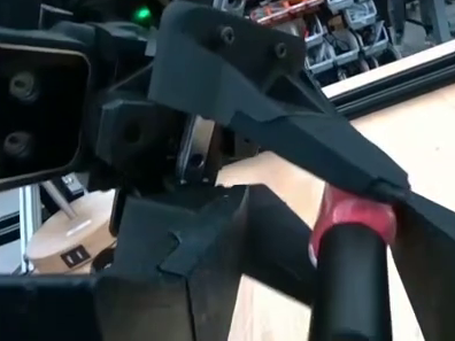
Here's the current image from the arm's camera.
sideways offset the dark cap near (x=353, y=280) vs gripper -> About 0.5cm right, I think.
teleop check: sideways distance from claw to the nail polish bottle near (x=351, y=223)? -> About 0.7cm right.
